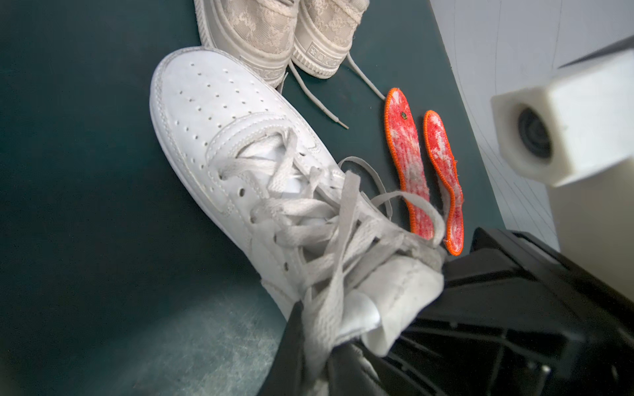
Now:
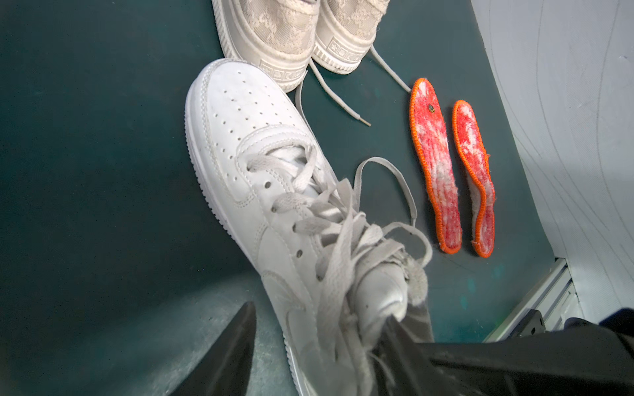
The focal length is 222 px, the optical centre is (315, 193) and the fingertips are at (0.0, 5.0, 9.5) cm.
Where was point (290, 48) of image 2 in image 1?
[269, 47]
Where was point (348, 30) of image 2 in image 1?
[326, 36]
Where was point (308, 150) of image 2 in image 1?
[286, 136]
